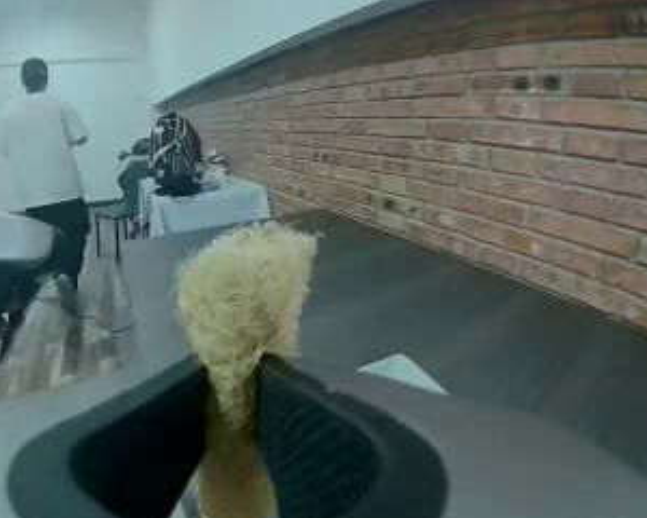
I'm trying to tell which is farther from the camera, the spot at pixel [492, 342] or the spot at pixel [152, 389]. spot at pixel [492, 342]
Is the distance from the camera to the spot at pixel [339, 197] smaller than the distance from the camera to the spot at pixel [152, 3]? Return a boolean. True
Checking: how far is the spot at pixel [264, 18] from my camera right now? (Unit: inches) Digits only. 44.4
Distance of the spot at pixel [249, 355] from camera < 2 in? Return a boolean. False
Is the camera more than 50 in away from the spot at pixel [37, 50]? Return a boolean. True
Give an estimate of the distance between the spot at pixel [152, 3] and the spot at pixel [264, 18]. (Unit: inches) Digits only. 113.9
